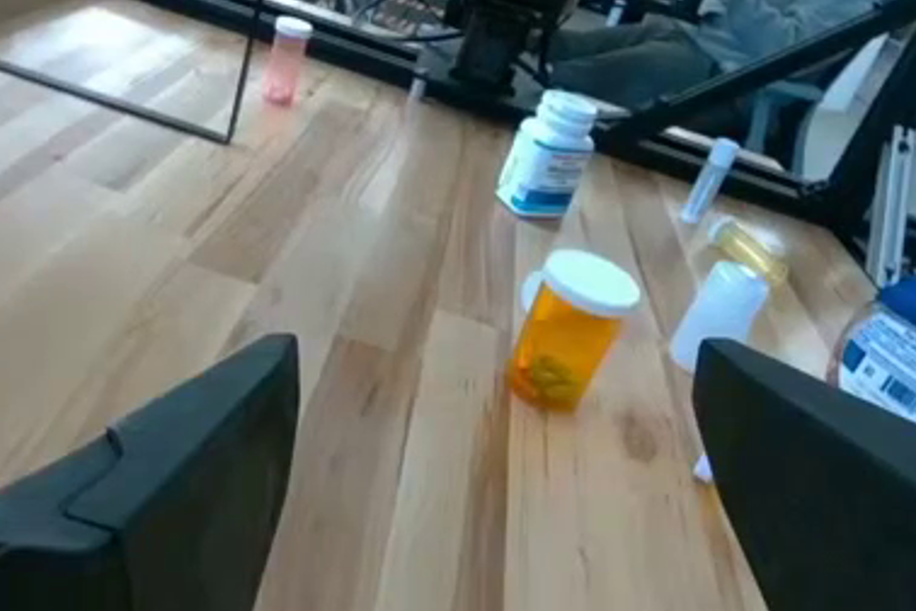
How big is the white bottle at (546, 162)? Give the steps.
Physical size ≈ 9.2 cm
Edges: (524, 217), (574, 96)
Size in the image = √((574 - 524)² + (217 - 96)²) = 131 px
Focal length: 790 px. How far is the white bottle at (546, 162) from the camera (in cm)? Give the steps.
Depth = focal length × physical size / size in the image = 790 × 9.2 / 131 = 55.5 cm
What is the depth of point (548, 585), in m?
0.289
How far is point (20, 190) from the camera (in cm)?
39.9
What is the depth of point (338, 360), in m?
0.363
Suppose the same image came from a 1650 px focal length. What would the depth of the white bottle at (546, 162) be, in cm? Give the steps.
Depth = focal length × physical size / size in the image = 1650 × 9.2 / 131 = 115.9 cm
